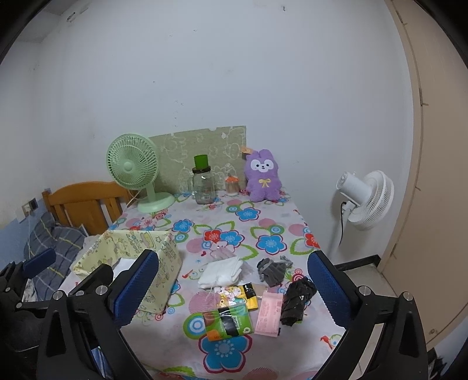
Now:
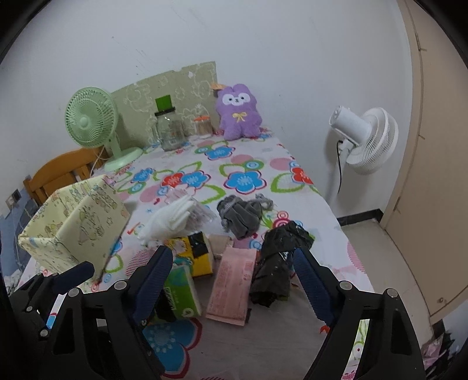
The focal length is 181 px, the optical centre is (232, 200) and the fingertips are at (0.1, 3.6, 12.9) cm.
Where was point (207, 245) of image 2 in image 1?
[255, 291]
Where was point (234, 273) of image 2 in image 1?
[270, 308]
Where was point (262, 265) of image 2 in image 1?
[288, 303]
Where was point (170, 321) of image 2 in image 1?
[234, 336]
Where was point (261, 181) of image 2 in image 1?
[283, 244]
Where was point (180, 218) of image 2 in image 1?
[236, 273]
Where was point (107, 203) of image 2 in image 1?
[171, 255]
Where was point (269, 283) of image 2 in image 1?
[293, 313]
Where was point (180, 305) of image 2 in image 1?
[242, 326]
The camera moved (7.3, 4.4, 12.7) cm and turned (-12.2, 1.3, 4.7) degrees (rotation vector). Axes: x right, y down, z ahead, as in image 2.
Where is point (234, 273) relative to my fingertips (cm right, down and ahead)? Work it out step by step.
In image 1: (270, 308)
Lens distortion: too large to triangulate
Depth ≈ 18.5 cm
Right of the camera ≈ 0.2 cm
Down from the camera ≈ 8.0 cm
Offset = (right, down, depth) - fingertips = (0.2, 8.0, 18.5) - (0.1, 3.6, 12.9) = (0.1, 4.4, 5.6) cm
Would closing now pinch that exact spot? no
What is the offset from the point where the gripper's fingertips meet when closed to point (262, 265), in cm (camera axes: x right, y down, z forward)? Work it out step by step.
In image 1: (288, 303)
Lens distortion: too large to triangulate
Depth ≈ 17.3 cm
Right of the camera ≈ 3.1 cm
Down from the camera ≈ 6.6 cm
Offset = (right, down, depth) - fingertips = (3.1, 6.6, 17.3) - (0.1, 3.6, 12.9) = (3.0, 3.0, 4.4) cm
Would closing now pinch that exact spot? no
